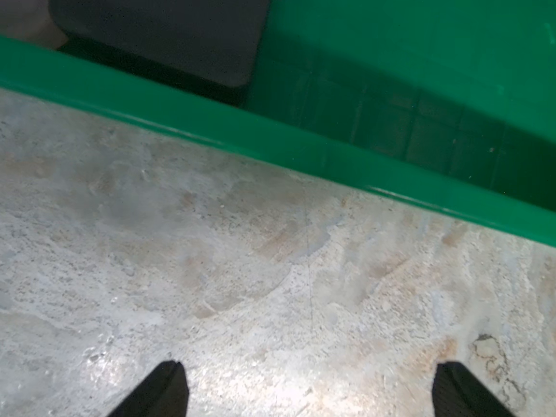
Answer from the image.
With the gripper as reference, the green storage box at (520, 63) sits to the right.
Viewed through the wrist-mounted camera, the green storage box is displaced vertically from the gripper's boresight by three inches up.
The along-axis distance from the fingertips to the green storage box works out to five inches.
